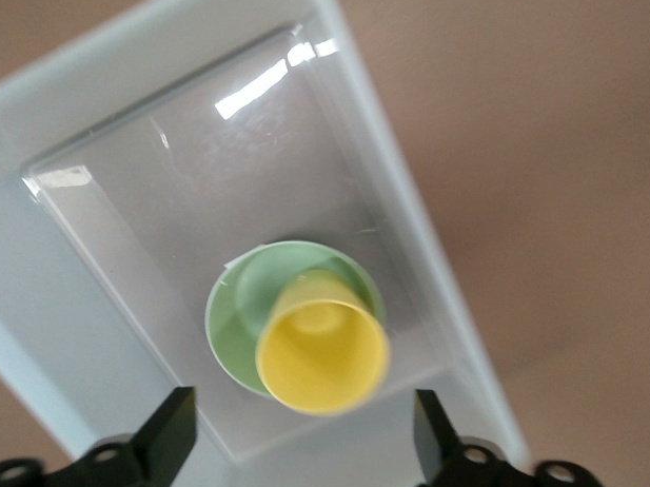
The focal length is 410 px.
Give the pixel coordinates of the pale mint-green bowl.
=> (239, 315)
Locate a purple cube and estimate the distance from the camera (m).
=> no purple cube in view
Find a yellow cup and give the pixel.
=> (323, 347)
